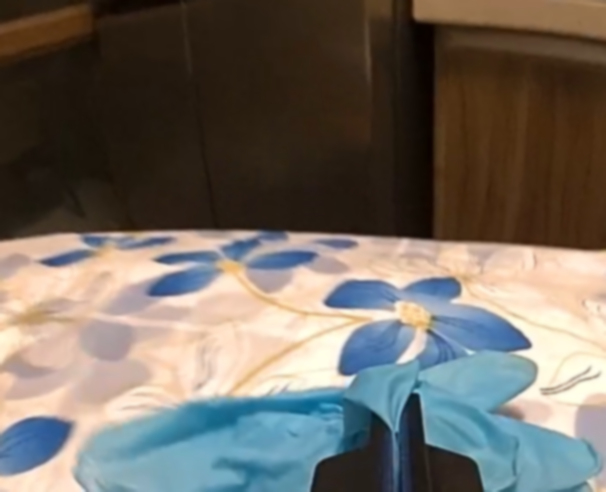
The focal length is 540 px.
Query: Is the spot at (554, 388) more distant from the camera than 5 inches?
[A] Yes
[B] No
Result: A
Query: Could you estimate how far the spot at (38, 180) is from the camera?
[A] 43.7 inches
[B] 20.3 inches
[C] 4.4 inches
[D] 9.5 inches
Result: A
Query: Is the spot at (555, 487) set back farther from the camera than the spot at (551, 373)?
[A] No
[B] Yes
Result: A
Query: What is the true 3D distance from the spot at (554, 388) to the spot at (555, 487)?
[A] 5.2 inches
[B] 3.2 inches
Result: B
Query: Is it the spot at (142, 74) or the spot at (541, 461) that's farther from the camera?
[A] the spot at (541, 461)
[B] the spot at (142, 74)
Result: B
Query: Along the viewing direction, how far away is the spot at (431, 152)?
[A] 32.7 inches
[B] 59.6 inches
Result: A
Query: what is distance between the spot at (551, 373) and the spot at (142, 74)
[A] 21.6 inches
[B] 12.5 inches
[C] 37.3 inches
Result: C
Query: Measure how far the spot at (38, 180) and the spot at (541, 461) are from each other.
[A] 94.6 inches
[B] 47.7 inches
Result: B
